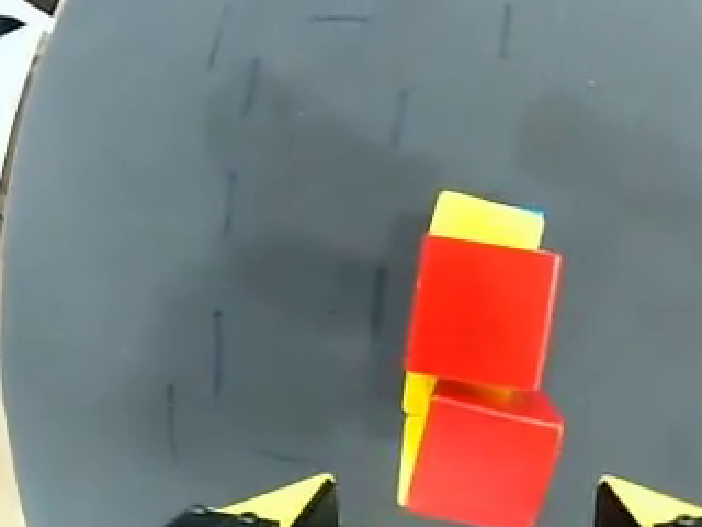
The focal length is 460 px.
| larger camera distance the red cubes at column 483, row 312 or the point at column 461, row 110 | the point at column 461, row 110 |
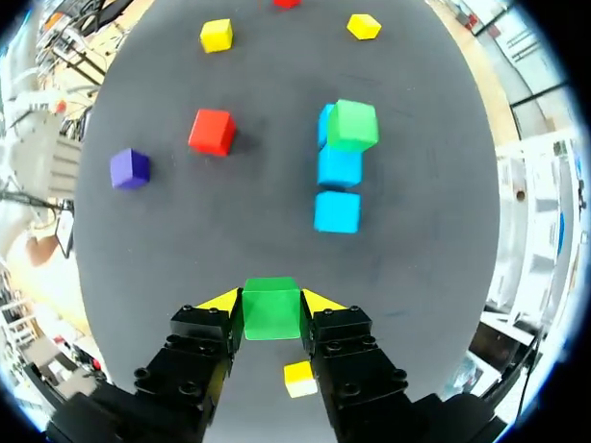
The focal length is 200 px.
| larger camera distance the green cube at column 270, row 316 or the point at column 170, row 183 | the point at column 170, row 183 |
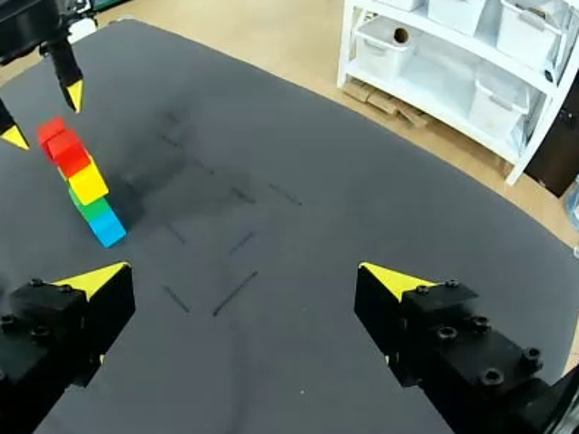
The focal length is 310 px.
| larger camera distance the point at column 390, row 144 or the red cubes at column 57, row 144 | the point at column 390, row 144 |
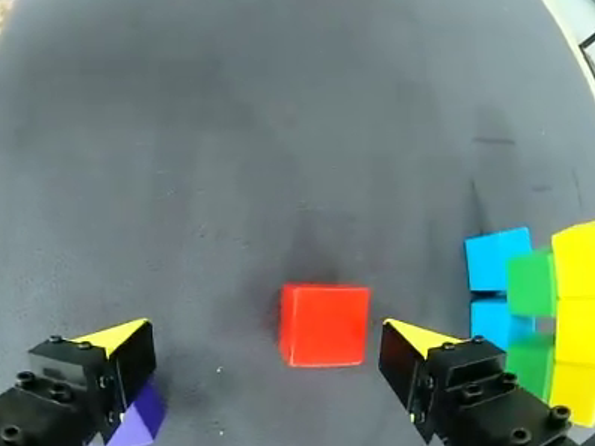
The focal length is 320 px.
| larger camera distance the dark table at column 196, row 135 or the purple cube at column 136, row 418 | the dark table |
